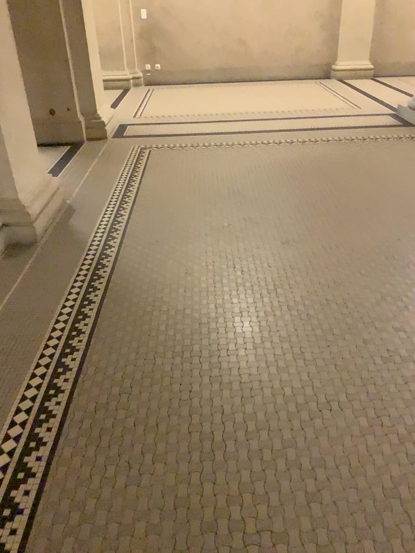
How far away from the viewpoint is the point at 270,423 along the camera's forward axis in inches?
63.5

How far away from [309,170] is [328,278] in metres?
1.78

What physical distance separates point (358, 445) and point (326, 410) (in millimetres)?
169

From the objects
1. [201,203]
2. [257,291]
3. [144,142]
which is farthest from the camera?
[144,142]

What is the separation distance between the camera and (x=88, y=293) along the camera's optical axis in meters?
2.39

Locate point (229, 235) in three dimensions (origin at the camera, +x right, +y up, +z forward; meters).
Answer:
(0.14, 0.22, 2.92)

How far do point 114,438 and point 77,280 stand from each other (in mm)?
1131

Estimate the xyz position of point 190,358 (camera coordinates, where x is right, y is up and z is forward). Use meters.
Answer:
(-0.07, -0.37, 1.93)

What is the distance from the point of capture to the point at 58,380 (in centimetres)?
184

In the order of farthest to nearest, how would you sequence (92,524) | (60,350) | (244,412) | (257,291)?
(257,291), (60,350), (244,412), (92,524)

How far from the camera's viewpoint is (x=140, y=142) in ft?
16.2

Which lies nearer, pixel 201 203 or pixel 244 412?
pixel 244 412

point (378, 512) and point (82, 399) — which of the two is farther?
point (82, 399)

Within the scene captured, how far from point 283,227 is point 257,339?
3.88 ft

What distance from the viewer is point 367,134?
16.3ft

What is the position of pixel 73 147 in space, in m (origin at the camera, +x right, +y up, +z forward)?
(-1.44, 1.34, 4.96)

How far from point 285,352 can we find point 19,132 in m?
2.11

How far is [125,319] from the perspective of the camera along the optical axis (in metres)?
2.18

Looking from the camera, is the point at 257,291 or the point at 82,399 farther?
the point at 257,291

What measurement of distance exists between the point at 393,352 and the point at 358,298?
0.42 meters

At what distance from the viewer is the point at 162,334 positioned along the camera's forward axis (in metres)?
2.07

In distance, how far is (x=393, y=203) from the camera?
327 centimetres

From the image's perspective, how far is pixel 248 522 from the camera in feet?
4.30
